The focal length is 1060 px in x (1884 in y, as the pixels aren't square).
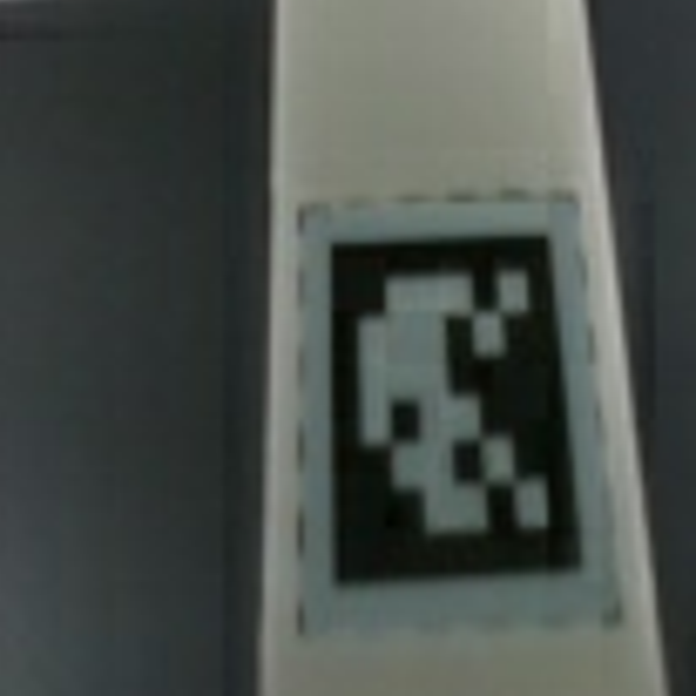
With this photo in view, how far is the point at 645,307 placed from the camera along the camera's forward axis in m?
0.308

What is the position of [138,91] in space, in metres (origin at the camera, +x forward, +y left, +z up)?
(0.279, 0.054, 0.037)

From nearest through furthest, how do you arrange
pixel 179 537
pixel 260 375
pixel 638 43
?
1. pixel 638 43
2. pixel 260 375
3. pixel 179 537

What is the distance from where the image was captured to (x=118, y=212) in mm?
298

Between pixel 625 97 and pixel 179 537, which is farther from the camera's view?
pixel 179 537

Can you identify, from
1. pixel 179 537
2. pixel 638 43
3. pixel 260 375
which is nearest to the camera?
pixel 638 43

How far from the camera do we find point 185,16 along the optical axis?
268mm

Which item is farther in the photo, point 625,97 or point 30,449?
point 30,449

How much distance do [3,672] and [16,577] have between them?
0.038 metres

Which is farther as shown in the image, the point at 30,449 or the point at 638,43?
the point at 30,449

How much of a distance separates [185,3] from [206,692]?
0.188 m

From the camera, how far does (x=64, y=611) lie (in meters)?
0.386

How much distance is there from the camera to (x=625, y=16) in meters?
0.263

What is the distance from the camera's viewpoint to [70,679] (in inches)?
15.97

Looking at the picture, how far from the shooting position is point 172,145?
0.286 meters

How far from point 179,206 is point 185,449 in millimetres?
61

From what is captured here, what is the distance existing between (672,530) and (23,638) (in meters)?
0.232

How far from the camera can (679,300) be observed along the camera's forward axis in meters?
0.306

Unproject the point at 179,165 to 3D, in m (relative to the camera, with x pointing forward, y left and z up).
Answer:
(0.290, 0.045, 0.028)

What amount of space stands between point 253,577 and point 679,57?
0.180m

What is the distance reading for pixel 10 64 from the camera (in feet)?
0.908

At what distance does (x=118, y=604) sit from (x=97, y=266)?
99 mm

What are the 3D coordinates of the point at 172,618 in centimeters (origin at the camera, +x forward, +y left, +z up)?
(38.5, 6.3, -5.5)
